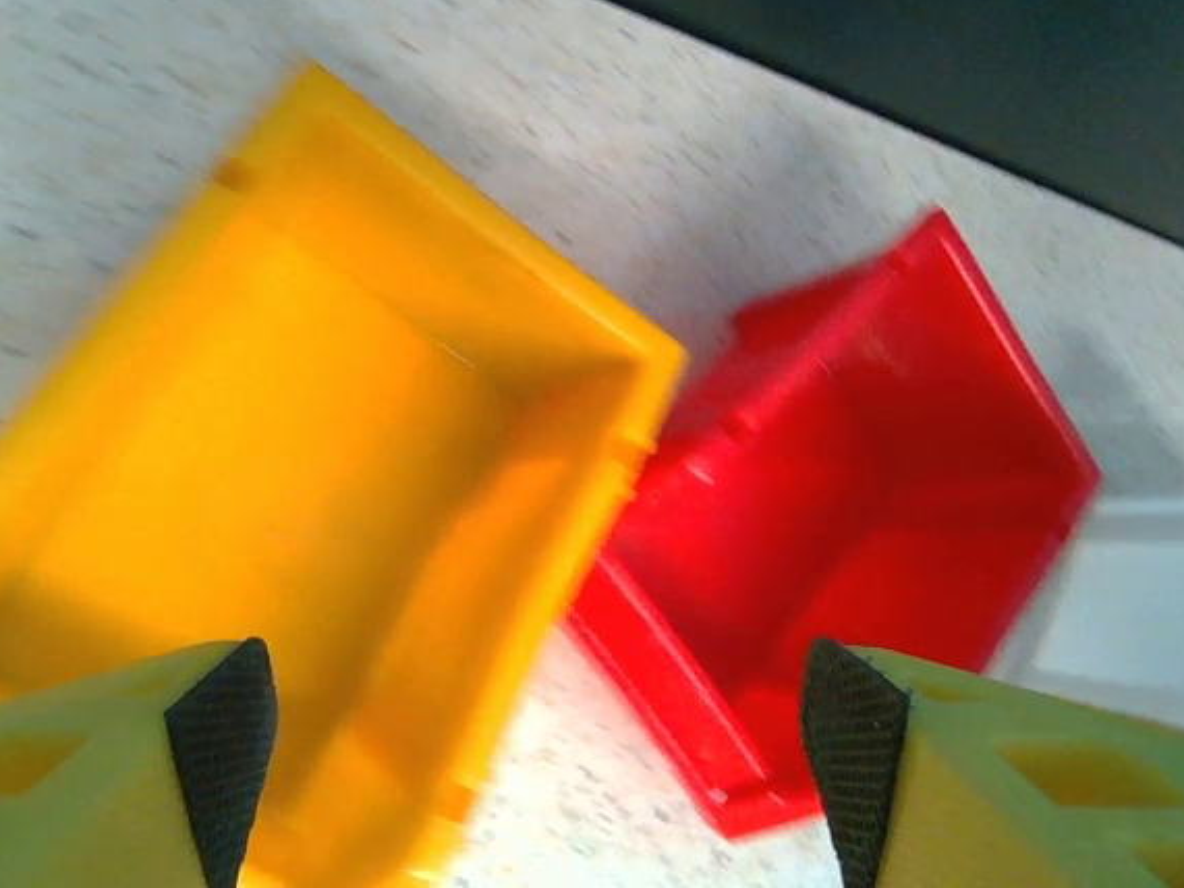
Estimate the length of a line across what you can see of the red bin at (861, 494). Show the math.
Actual size ≈ 18.1 cm
Opposite edges: (625, 697), (1024, 346)
Size in pixels = √((1024 - 625)² + (697 - 346)²) = 531 px
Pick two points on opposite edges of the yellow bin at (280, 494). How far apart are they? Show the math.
Actual size ≈ 11.9 cm
Opposite edges: (53, 369), (508, 720)
Size in pixels = √((508 - 53)² + (720 - 369)²) = 575 px
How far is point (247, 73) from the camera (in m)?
0.255
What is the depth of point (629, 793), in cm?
27.3
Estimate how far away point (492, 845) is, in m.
0.250
